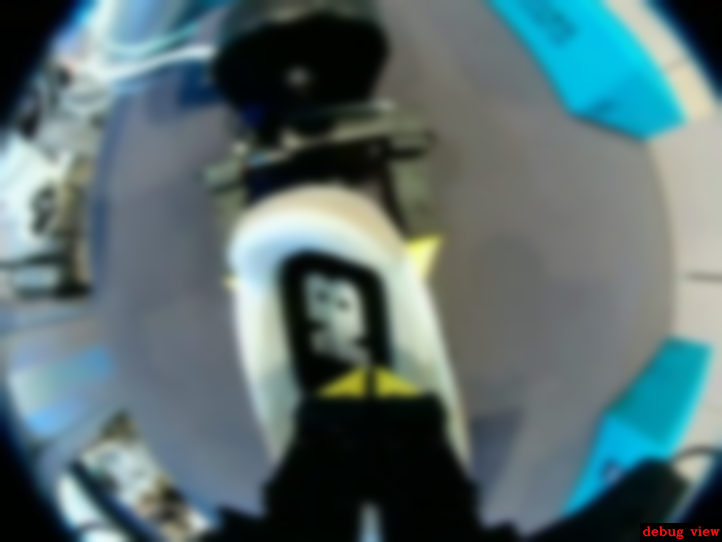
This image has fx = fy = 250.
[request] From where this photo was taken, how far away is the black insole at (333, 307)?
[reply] It's about 134 mm away.
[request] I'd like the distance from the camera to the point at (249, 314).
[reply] It's roughly 90 mm from the lens.
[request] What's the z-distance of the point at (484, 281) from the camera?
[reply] I'd say 175 mm.
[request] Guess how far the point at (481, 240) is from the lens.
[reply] 175 mm from the camera.
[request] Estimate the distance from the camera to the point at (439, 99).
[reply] Looks like 174 mm.
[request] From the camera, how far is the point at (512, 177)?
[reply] Around 175 mm.
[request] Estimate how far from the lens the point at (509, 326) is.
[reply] About 176 mm.
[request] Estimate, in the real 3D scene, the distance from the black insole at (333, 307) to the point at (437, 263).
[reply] I'd say 86 mm.
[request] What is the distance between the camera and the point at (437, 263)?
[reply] I'd estimate 175 mm.
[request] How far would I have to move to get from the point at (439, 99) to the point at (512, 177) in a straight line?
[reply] Roughly 94 mm.
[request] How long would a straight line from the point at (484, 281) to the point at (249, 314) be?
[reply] About 164 mm apart.
